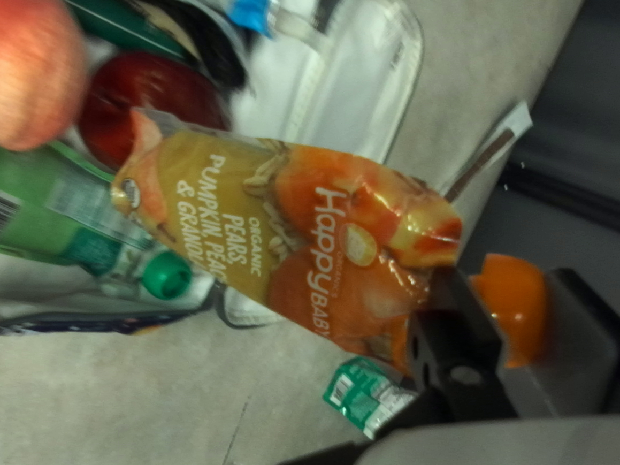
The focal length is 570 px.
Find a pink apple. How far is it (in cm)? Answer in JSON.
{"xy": [14, 73], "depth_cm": 23.7}
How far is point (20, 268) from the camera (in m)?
0.355
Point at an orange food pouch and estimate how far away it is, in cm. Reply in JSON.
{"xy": [283, 233], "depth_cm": 17.7}
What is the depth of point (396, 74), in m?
0.483
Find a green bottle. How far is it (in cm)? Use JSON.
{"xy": [33, 208], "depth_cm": 31.7}
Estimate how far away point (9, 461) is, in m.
0.428
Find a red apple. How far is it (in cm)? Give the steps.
Position in the image: (149, 88)
Endpoints: (77, 126), (206, 78)
Size in pixels = sqrt((206 - 77)**2 + (126 - 78)**2) = 138 px
True size ~ 7.6 cm
Depth = focal length * true size / size in pixels = 570 * 7.6 / 138 = 31.4 cm
